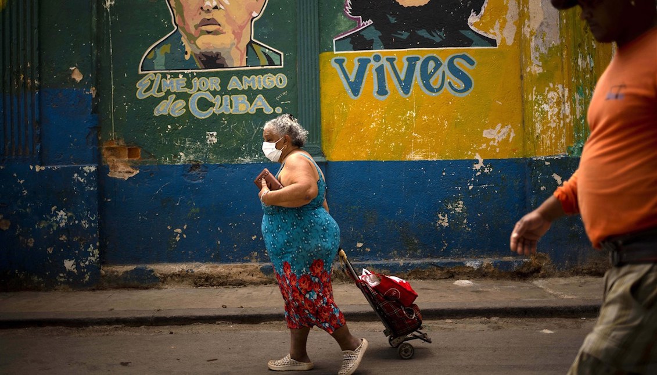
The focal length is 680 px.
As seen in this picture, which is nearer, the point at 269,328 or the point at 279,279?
the point at 279,279

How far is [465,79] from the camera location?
25.2 feet

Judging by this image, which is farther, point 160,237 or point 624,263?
point 160,237

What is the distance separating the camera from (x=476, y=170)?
7680mm

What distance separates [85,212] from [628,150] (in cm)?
646

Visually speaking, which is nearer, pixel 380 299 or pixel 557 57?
pixel 380 299

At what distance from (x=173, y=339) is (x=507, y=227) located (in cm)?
394

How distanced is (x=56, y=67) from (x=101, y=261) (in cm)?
224

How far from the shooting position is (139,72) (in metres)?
7.79

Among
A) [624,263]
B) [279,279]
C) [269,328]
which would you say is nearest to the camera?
[624,263]

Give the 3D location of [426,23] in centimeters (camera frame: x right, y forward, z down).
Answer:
(110, 764, -184)

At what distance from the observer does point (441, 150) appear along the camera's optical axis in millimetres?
7691

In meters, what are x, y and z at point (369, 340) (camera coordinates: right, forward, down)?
(0.33, 5.52, 1.24)

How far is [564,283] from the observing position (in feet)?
23.7

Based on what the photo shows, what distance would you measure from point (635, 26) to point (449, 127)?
17.5ft

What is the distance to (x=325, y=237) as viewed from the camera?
4570 millimetres

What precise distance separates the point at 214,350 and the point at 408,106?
12.1ft

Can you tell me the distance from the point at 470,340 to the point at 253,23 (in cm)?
433

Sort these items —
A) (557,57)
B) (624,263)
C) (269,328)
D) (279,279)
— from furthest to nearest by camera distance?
(557,57) → (269,328) → (279,279) → (624,263)

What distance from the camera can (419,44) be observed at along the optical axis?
7652 mm

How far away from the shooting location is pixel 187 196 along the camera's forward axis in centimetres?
773

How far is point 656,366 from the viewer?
87.9 inches

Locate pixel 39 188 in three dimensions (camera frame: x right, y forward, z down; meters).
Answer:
(-3.20, 7.55, 0.01)
